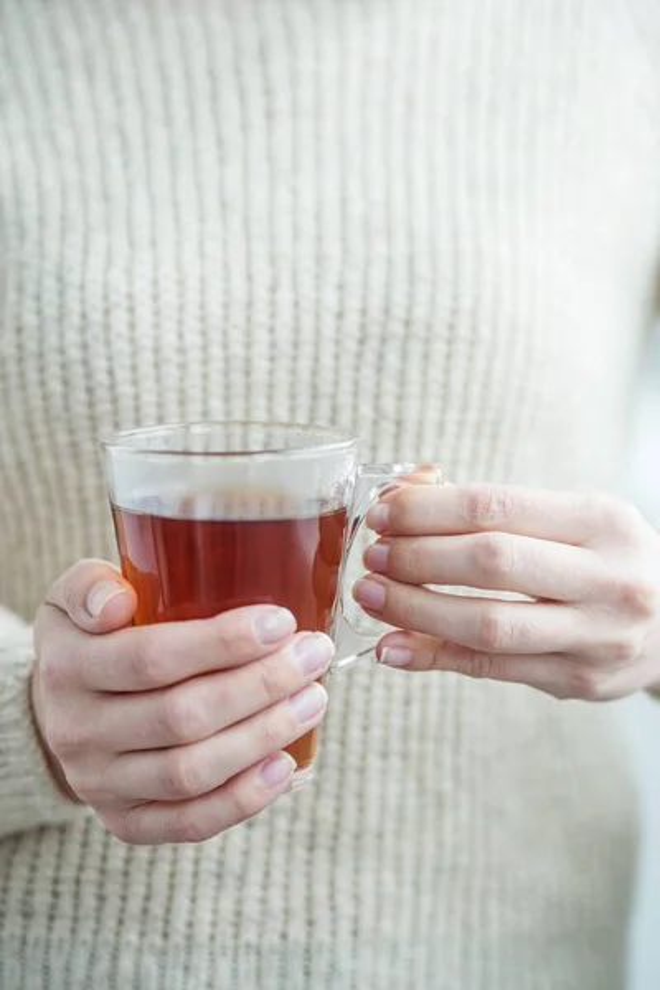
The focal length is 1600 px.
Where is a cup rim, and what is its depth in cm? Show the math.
Pixel: (144, 449)
Edge pixels: (101, 439), (355, 439)
Size in the image = 355 − 101 = 254 px
Physical size ≈ 8.5 cm
Depth = focal length × physical size / size in the image = 1600 × 8.5 / 254 = 53.5 cm
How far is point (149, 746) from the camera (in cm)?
52.3
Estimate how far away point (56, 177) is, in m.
0.72
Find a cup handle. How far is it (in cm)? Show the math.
Pixel: (358, 512)
Edge pixels: (332, 672), (393, 464)
Size in the image = √((393 − 332)² + (672 − 464)²) = 217 px
Physical size ≈ 7.4 cm
Depth = focal length × physical size / size in the image = 1600 × 7.4 / 217 = 54.6 cm
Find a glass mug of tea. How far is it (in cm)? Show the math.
Pixel: (245, 522)
Edge pixels: (109, 492), (350, 548)
Size in the image = √((350 − 109)² + (548 − 492)²) = 247 px
Physical size ≈ 8.0 cm
Depth = focal length × physical size / size in the image = 1600 × 8.0 / 247 = 51.8 cm
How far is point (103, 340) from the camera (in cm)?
70.3
